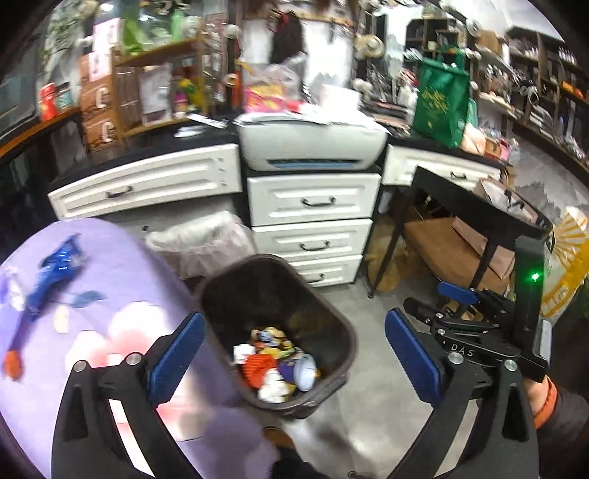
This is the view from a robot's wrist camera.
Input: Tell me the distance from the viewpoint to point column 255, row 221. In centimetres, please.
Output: 72.5cm
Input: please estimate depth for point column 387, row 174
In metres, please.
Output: 0.707m
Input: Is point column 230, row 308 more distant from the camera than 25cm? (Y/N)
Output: Y
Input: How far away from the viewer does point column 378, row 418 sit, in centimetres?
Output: 62.5cm
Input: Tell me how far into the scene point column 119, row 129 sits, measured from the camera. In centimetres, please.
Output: 55.8cm
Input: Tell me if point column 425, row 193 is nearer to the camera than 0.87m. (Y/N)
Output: N
